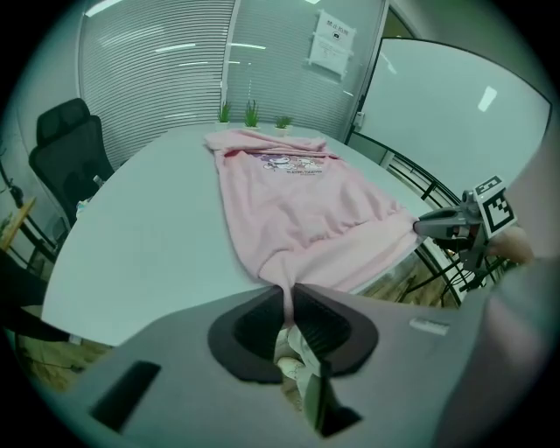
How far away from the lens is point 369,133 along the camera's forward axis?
80.6 cm

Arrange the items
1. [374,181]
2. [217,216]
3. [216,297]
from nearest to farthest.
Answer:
1. [216,297]
2. [217,216]
3. [374,181]

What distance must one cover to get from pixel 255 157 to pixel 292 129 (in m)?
0.58

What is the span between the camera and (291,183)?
24.2 cm

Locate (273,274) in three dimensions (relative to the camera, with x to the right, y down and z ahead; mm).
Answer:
(-10, 51, 122)

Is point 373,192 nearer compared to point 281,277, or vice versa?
point 281,277

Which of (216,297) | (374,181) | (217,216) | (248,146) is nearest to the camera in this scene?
(216,297)

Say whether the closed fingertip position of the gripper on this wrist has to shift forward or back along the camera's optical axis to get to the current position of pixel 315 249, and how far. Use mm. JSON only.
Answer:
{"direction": "forward", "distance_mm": 32}

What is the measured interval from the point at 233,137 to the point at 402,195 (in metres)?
0.55

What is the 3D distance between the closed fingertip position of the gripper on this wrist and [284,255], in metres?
0.03

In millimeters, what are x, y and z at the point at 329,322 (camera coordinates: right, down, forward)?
(26, 59, 64)

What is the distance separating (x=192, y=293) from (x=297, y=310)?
9.6cm

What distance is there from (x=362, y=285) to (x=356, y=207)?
0.401 ft

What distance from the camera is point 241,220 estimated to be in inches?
6.20

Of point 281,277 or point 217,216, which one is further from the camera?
point 217,216

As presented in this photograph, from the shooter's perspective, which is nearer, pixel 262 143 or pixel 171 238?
pixel 171 238

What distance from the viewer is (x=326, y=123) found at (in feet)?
3.20

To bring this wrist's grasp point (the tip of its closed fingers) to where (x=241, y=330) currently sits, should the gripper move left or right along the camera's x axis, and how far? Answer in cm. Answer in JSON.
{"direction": "left", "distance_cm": 3.0}

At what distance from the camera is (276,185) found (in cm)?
22.3

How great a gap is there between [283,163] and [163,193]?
26.3 centimetres

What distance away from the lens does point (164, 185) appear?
0.19 meters

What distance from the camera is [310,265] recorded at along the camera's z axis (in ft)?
0.43

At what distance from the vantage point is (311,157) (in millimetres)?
374

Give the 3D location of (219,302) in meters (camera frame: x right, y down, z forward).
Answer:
(-0.041, 0.051, 0.070)

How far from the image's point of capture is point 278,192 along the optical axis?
0.20 metres

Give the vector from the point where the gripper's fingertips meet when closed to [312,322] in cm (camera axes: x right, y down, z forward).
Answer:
(1.2, 1.7, -3.2)

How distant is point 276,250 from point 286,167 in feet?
0.72
